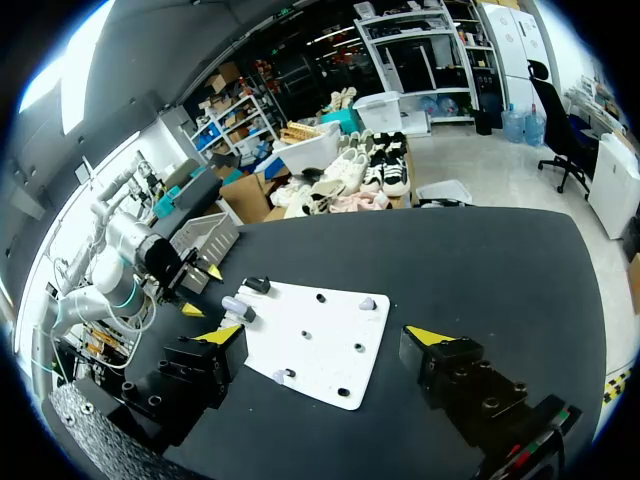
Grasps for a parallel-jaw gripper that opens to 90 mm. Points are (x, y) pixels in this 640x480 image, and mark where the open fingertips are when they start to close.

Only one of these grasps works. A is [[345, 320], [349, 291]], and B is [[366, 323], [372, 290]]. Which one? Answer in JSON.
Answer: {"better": "B", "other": "misses"}

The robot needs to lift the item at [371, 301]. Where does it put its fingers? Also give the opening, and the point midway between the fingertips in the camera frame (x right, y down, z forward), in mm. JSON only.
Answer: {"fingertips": [[367, 317], [369, 295]], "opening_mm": 34, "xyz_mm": [59, 74, 272]}

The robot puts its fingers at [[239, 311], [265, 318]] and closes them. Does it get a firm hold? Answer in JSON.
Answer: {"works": false, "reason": "finger_hits_object"}

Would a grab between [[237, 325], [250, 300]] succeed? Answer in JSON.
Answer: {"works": true}

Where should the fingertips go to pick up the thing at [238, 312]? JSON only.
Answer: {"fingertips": [[237, 323], [249, 302]]}

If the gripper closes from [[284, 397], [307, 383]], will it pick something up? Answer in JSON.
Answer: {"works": false, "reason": "slips"}

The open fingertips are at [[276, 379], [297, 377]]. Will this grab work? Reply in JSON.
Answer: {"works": true}

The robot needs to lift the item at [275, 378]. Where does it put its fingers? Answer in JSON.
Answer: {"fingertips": [[273, 380], [301, 376]]}

